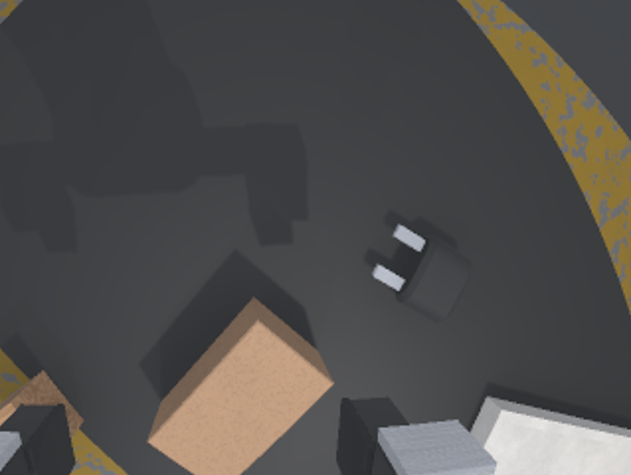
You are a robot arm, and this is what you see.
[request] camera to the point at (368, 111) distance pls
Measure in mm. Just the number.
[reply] 218
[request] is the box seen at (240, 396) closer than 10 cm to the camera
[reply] no
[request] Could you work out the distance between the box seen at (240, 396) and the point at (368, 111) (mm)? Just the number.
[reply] 150
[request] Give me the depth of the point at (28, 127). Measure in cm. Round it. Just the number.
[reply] 19
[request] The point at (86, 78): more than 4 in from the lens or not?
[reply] yes
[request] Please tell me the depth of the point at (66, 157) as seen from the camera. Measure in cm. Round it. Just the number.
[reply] 19
